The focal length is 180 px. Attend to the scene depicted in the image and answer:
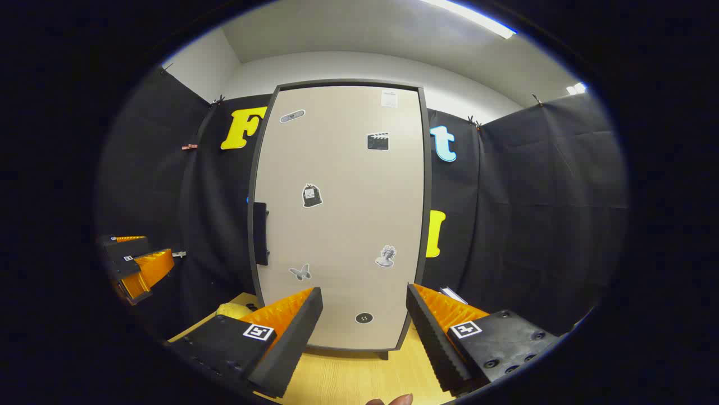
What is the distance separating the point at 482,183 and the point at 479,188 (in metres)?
0.046

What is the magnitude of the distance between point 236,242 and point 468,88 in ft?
7.619

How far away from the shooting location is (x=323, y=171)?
37.8 centimetres

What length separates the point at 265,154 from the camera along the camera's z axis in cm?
35.8

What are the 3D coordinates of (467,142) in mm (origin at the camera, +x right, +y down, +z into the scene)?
(729, -506, 1017)

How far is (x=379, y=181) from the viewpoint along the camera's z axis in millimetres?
380

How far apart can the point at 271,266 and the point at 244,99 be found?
1.113 m

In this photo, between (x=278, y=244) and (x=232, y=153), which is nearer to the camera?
(x=278, y=244)

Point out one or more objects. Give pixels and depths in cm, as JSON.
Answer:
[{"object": "beige cabinet door", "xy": [342, 214], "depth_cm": 38.1}]

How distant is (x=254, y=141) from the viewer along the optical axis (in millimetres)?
814

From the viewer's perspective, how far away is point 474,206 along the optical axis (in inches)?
40.52

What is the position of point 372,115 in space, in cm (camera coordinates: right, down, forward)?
(2.7, -24.4, 37.4)

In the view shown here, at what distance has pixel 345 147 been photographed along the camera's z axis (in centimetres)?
37.6

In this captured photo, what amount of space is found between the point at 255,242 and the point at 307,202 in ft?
0.500

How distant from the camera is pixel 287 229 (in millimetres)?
371

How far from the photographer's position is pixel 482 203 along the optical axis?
972 mm

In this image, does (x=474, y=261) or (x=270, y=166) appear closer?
(x=270, y=166)

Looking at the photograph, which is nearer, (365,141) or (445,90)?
(365,141)
